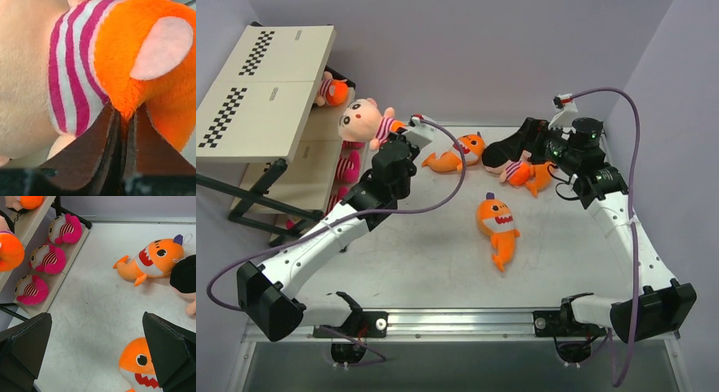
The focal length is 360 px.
[request] What's the camera depth reading for the spot at pixel 72,35? Answer in a sentence.
[reply] I'd estimate 15.1 centimeters.
[request] How far is the spot at pixel 164,32 from me, looking through this camera? Answer in a sentence.
[reply] I'd say 12.7 centimeters.
[request] Is distance camera to the spot at pixel 15,76 smaller than 30 centimeters?
[reply] Yes
[request] Does the spot at pixel 171,25 or the spot at pixel 93,189 sit farther from the camera? Answer in a sentence.
[reply] The spot at pixel 171,25 is the farther one.
